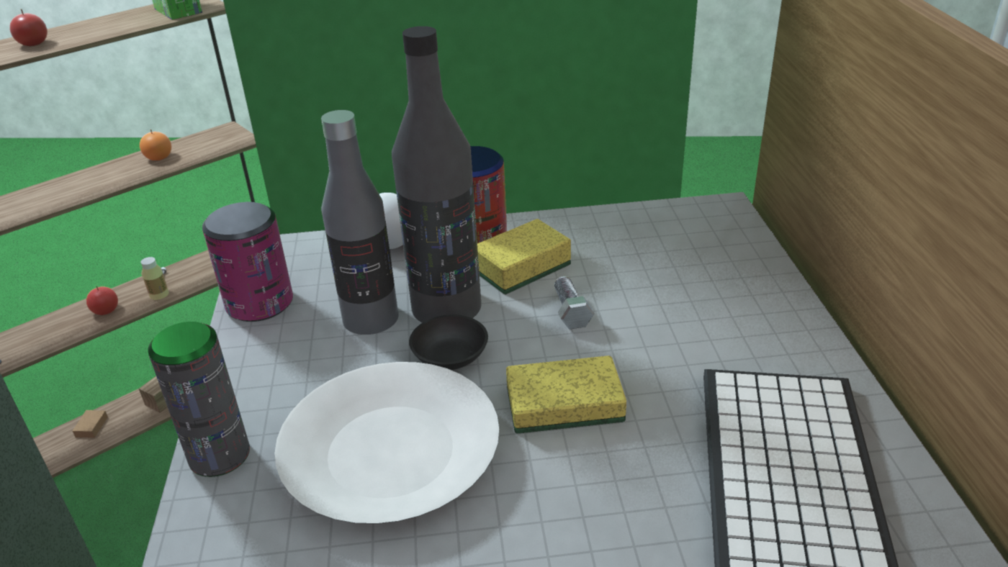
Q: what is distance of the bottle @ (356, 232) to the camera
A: ~82.0 cm
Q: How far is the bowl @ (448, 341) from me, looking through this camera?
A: ~87.0 cm
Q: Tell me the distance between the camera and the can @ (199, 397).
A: ~68.2 cm
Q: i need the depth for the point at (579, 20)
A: ~124.4 cm
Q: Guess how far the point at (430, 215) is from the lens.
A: ~81.9 cm
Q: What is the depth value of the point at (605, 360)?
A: ~80.0 cm
